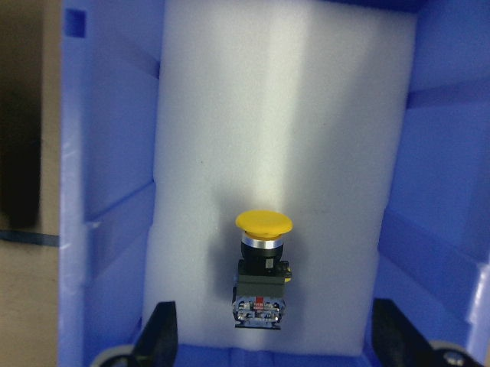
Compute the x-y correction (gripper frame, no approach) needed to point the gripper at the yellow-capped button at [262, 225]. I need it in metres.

Left: 0.001 m; up: 0.020 m

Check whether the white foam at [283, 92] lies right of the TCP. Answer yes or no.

Yes

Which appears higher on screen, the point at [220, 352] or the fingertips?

The fingertips

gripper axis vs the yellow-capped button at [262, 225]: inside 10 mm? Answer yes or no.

No

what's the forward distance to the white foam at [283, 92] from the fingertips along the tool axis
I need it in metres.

0.105 m

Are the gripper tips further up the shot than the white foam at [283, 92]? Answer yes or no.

No

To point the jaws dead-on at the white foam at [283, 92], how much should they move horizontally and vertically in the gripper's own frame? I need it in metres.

Right: 0.014 m; up: 0.112 m

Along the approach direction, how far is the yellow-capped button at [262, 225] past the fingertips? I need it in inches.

3.3 in

